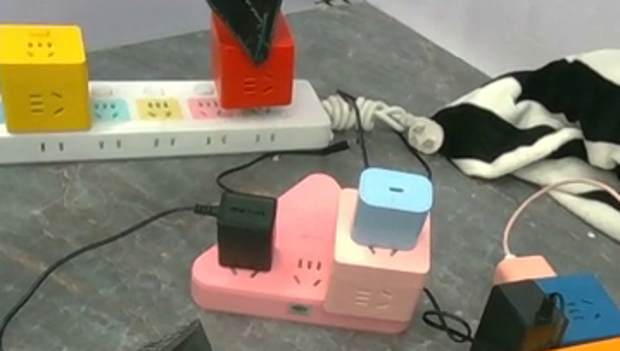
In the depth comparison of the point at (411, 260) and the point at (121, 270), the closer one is the point at (411, 260).
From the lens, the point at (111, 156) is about 63.8 centimetres away.
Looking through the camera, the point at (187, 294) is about 52.4 centimetres away.
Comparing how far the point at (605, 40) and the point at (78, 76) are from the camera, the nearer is the point at (78, 76).
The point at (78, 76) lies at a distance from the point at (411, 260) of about 29.5 centimetres.
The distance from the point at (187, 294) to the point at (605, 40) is 51.7 centimetres.
